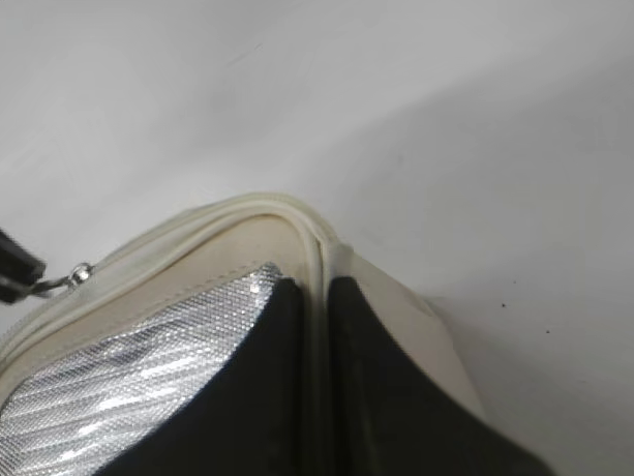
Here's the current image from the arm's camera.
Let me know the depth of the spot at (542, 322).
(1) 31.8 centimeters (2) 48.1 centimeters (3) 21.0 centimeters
3
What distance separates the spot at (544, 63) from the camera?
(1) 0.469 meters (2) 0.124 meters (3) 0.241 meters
3
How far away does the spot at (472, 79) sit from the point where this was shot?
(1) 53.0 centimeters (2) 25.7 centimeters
2
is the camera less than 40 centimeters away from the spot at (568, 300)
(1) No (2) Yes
2
